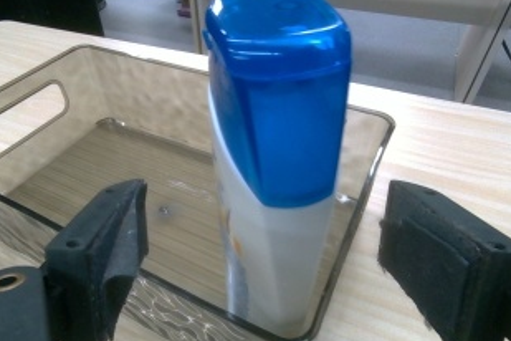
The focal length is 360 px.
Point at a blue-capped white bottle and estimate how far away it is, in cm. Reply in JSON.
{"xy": [278, 156], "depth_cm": 8.5}
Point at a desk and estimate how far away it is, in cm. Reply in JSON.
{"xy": [460, 153], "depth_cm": 30.4}
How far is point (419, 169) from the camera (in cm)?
29.2
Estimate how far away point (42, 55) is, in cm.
48.3
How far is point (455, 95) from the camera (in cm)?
147.9
